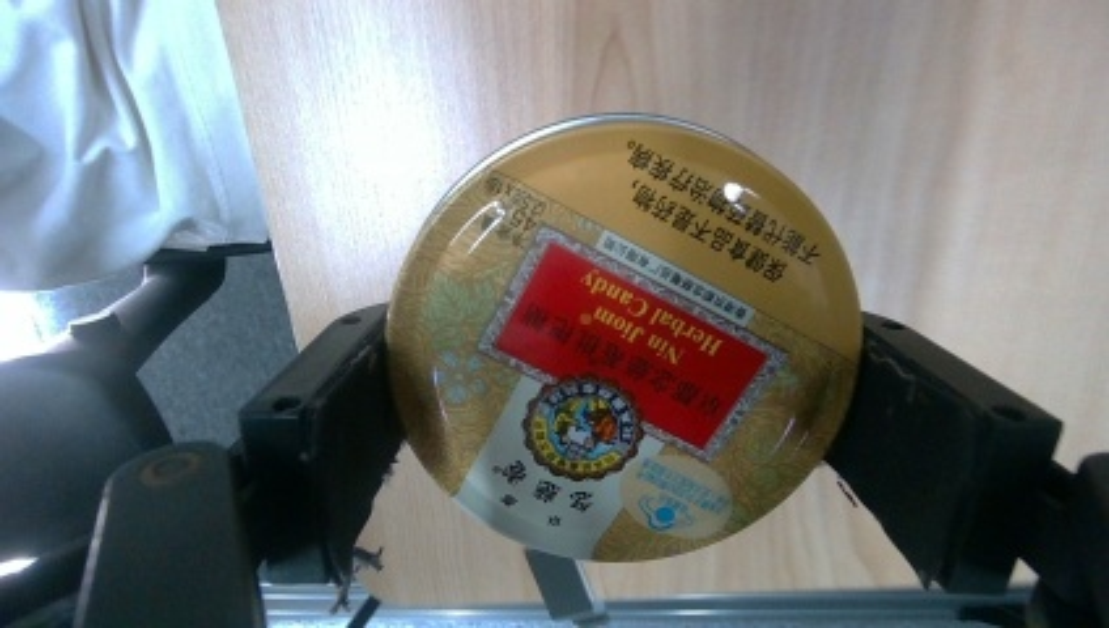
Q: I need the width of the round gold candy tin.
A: 0.065 m
